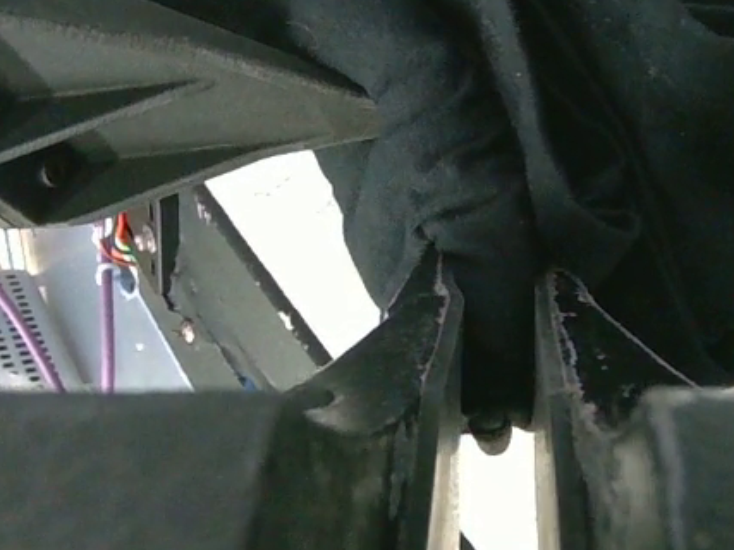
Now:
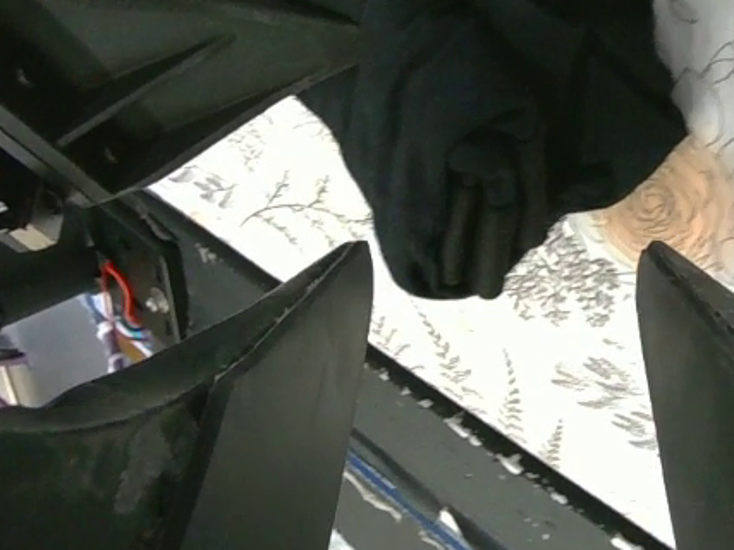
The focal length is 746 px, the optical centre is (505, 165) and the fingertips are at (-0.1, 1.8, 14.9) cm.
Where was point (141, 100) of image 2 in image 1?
[89, 131]
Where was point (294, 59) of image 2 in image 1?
[290, 120]
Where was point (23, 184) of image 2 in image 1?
out of view
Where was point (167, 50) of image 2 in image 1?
[130, 80]
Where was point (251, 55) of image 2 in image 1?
[236, 106]
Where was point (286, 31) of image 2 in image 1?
[282, 91]
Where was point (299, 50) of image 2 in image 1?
[298, 112]
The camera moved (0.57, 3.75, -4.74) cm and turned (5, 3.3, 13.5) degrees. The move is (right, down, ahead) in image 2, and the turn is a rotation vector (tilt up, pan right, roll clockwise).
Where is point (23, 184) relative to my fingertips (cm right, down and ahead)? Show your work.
In image 1: out of view, so can't triangulate
Depth by eye ≈ 18.1 cm
Right of the camera = (x − centre x) × depth / focal length = (23 − 505) × 18.1 / 746 = -11.7 cm
Down from the camera = (y − centre y) × depth / focal length = (184 − 165) × 18.1 / 746 = 0.5 cm
Offset = (right, down, depth) − fingertips = (-11.7, 0.5, 18.1) − (-0.1, 1.8, 14.9) = (-11.6, -1.3, 3.2) cm
Is that point where the fingertips would close? no
